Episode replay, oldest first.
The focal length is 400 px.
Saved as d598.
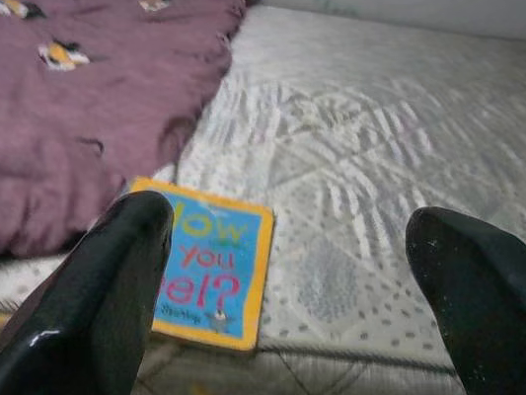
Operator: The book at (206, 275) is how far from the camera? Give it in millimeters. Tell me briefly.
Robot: It's about 360 millimetres away.
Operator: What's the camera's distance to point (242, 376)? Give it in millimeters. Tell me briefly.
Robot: 321 millimetres.
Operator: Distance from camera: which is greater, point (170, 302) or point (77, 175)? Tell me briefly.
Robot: Farther: point (77, 175)
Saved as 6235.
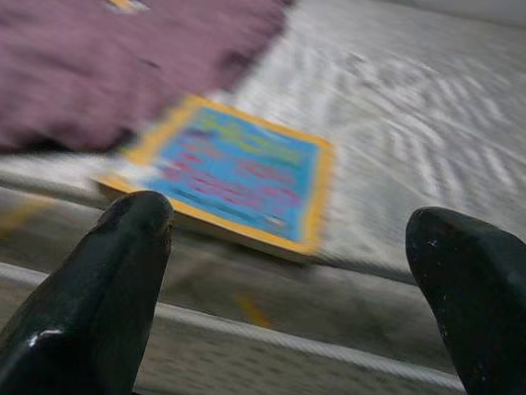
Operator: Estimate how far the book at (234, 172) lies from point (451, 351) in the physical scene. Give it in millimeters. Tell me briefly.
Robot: Straight line: 264 millimetres.
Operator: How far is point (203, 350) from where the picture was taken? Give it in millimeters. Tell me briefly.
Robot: The depth is 321 millimetres.
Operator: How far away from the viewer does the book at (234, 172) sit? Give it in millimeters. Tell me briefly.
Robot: Around 334 millimetres.
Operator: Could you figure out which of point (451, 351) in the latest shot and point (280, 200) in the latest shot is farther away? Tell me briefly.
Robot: Point (280, 200) in the latest shot is the more distant one.
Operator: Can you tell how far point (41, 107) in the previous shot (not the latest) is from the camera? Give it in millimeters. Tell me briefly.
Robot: Its depth is about 547 millimetres.
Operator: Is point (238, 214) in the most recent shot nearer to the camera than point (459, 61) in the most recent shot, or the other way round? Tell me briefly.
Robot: Closer: point (238, 214) in the most recent shot
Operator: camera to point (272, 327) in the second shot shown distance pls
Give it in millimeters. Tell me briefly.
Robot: 296 millimetres from the camera.
